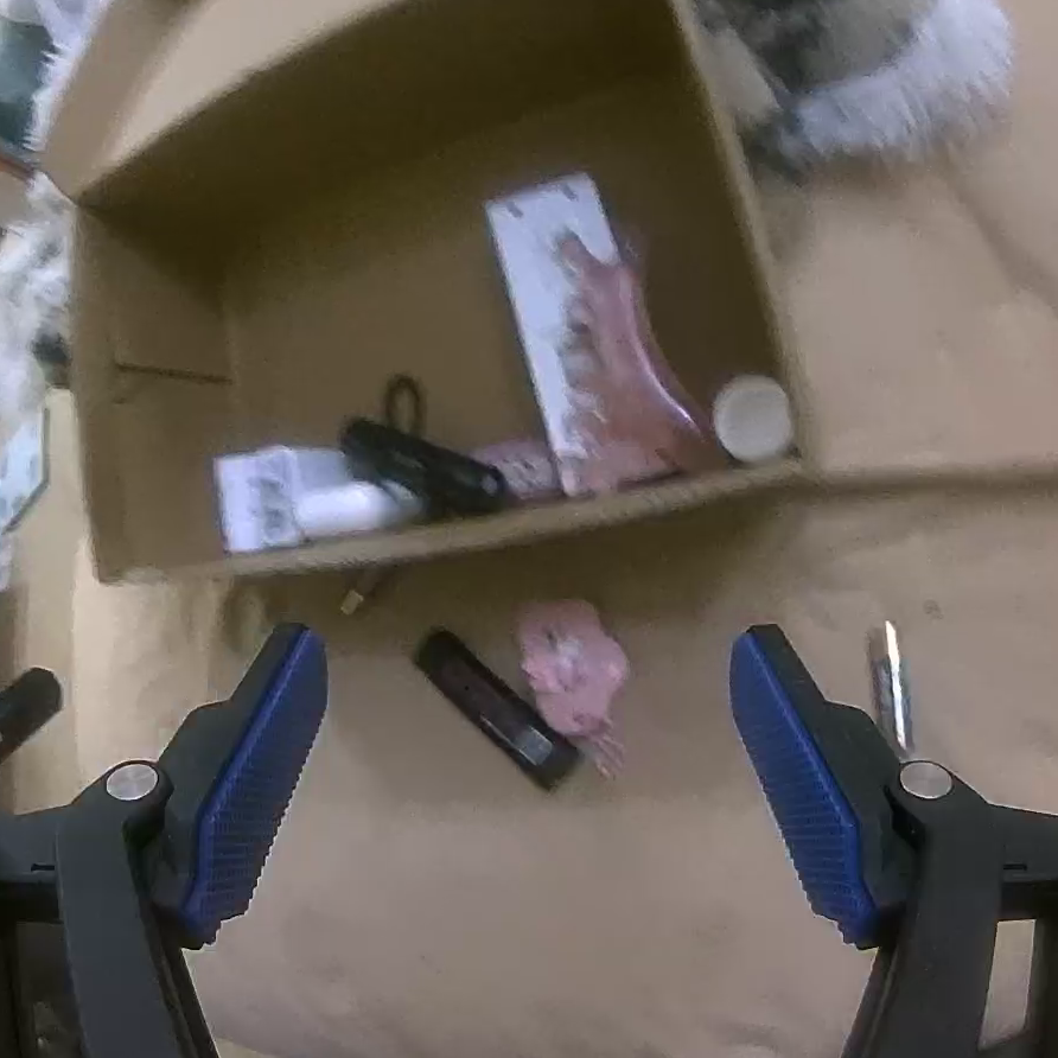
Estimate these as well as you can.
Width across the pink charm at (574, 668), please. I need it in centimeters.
About 3.5 cm across.
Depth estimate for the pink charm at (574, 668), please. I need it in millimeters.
It's about 249 mm away.
